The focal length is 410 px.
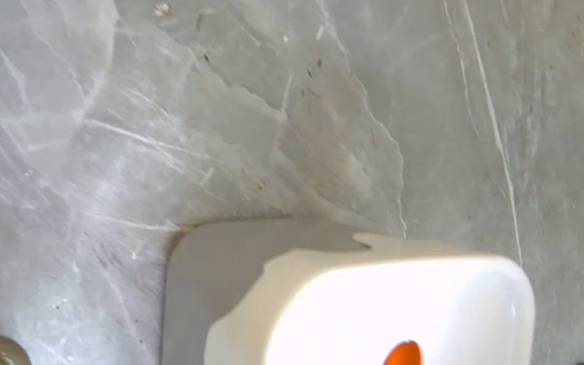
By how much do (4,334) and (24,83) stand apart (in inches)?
4.06

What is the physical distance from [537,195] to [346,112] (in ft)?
0.713

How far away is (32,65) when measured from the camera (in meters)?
0.158

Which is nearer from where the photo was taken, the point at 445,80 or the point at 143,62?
the point at 143,62

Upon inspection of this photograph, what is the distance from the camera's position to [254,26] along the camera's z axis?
0.219 metres

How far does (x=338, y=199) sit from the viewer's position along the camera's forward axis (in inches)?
10.39

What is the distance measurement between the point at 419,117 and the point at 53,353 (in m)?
0.256

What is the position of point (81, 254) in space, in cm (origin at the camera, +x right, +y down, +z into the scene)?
(-9.8, 3.1, 17.5)

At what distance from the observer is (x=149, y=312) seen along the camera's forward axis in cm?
19.7

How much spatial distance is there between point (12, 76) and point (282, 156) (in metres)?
0.138

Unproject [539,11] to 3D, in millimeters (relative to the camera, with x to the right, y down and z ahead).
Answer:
(175, -114, 359)

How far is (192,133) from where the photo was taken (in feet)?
0.666

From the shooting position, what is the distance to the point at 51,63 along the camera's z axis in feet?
0.533

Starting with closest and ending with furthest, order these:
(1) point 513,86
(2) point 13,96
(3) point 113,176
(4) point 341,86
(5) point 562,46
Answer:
(2) point 13,96
(3) point 113,176
(4) point 341,86
(1) point 513,86
(5) point 562,46

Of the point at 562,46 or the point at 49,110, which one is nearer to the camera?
the point at 49,110

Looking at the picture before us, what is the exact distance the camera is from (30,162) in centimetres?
15.9

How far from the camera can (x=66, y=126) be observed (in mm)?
167

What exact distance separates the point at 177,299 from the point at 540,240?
1.120ft

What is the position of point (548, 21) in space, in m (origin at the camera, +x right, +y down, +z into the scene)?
(0.185, -0.110, 0.367)

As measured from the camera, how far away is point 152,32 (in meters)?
0.187

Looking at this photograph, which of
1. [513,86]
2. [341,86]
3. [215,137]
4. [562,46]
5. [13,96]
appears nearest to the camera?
[13,96]

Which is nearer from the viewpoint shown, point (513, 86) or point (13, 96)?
point (13, 96)

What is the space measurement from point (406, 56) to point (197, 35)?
14.1cm
